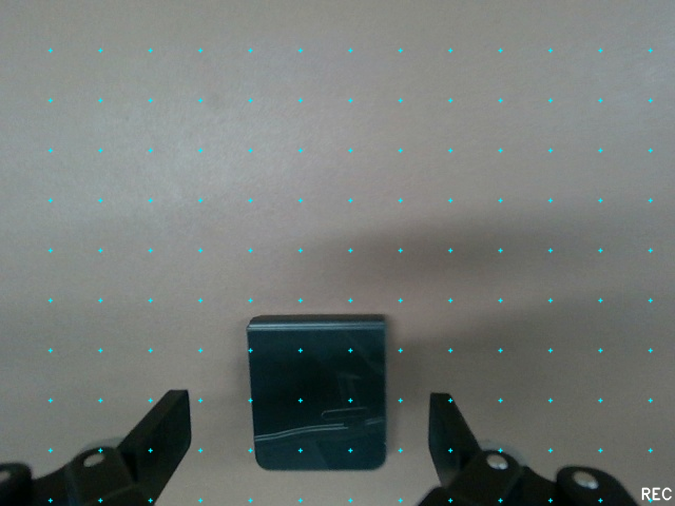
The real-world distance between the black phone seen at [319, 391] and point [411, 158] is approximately 129 millimeters.
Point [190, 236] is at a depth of 220 millimeters.
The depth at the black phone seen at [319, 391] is 208 millimeters.
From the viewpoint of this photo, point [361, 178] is 212 millimeters away.
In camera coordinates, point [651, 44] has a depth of 198 millimeters.
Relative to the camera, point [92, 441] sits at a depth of 237 millimeters.
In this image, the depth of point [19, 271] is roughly 226 millimeters.
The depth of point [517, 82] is 203 millimeters.
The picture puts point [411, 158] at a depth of 210 millimeters.
